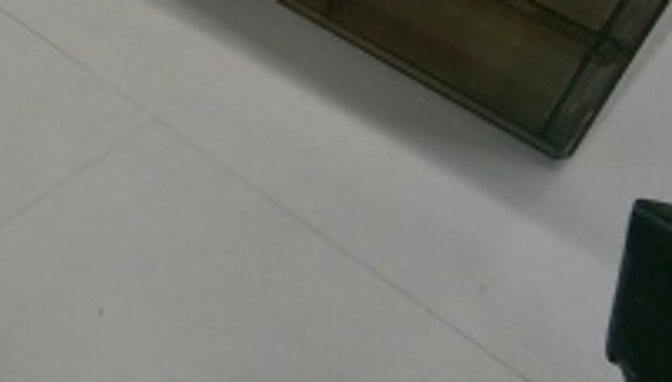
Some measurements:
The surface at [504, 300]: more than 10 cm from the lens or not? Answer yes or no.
yes
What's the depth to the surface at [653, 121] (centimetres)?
22.4
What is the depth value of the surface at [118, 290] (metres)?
0.155
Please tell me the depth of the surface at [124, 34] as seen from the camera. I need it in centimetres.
20.9
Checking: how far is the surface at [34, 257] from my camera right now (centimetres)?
15.6
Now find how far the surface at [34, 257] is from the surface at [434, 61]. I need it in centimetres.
12.3
